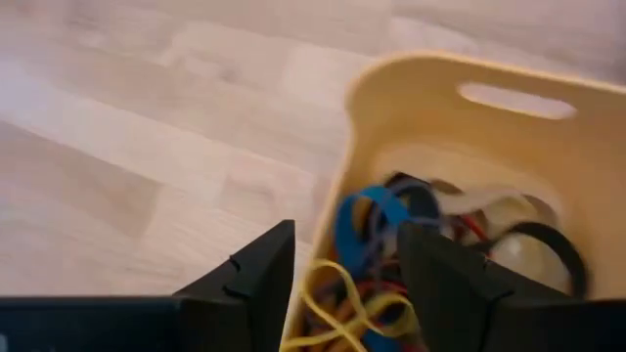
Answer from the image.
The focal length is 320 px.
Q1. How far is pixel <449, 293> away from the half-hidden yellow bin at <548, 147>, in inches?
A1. 5.0

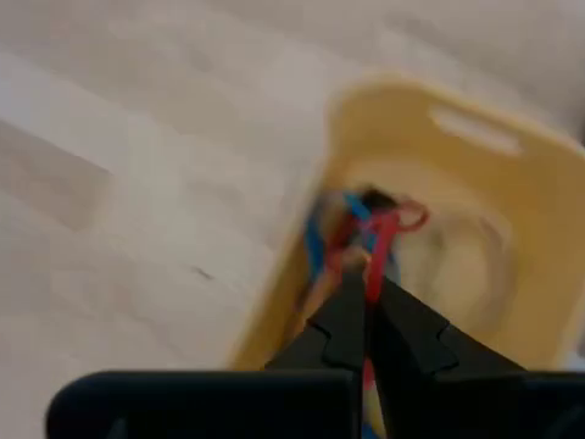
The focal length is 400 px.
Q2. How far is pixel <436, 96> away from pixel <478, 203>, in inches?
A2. 3.5

